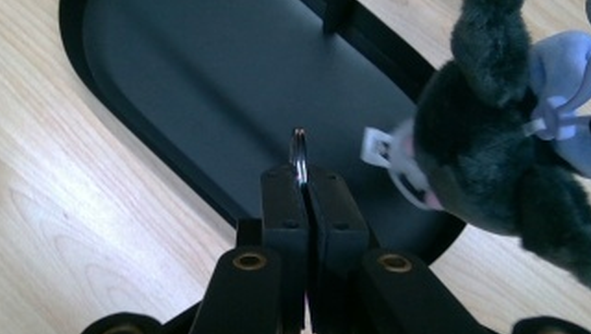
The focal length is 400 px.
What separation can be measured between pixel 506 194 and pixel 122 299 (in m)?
0.236

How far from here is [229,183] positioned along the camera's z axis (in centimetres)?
26.9

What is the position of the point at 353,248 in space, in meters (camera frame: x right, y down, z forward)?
(0.011, 0.016, 0.080)

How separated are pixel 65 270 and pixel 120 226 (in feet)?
0.160

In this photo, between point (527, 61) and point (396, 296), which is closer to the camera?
point (396, 296)

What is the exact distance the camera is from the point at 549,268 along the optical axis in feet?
0.895

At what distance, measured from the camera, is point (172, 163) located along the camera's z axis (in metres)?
0.269

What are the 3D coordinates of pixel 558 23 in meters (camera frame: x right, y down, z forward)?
(0.179, -0.098, 0.293)

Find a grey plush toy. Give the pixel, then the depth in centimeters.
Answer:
[501,176], 13.3 centimeters

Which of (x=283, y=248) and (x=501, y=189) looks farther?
(x=501, y=189)

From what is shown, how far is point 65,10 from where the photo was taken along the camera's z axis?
25.5 centimetres

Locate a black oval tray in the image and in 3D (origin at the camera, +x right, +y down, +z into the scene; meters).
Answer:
[180,74], at (-0.080, -0.064, 0.275)

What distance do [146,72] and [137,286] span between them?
0.147 metres

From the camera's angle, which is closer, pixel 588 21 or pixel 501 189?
pixel 501 189

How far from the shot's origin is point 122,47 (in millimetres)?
276

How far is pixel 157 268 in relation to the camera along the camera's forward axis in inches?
10.29

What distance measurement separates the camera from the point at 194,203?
26.7cm

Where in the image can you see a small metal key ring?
(298,148)

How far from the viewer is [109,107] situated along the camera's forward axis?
26.6 centimetres

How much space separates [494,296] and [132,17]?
1.019 feet
